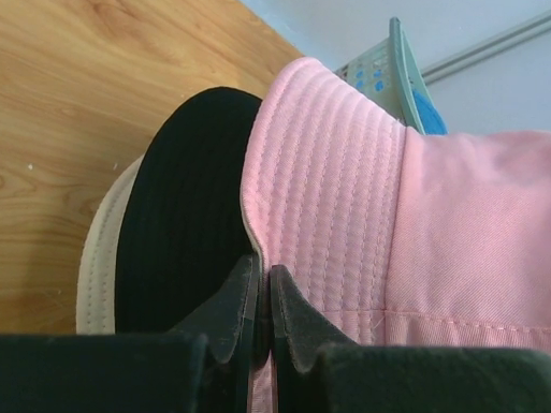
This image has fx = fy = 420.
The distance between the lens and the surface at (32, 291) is 22.9 centimeters.
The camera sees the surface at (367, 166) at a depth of 17.4 centimeters.
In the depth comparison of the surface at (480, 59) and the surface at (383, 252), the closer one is the surface at (383, 252).
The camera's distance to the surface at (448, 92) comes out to 90.4 centimeters.
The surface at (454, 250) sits 16.5 centimeters from the camera.
